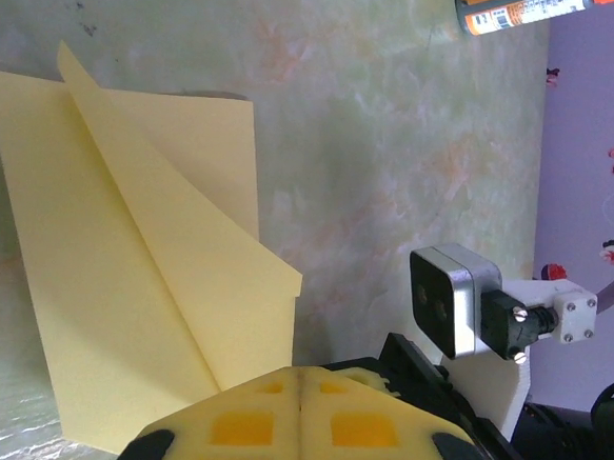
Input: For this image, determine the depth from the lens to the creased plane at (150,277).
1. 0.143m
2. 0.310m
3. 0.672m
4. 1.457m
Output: 1. 0.143m
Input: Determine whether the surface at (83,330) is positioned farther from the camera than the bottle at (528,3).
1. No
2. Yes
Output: 1. No
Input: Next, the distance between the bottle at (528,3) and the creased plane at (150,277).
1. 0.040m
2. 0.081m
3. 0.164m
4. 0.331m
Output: 4. 0.331m
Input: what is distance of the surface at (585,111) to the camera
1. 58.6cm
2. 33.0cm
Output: 1. 58.6cm
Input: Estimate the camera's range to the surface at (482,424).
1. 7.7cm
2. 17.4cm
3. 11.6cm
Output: 2. 17.4cm
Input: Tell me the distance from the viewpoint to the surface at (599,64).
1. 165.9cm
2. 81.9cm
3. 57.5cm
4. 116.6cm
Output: 3. 57.5cm
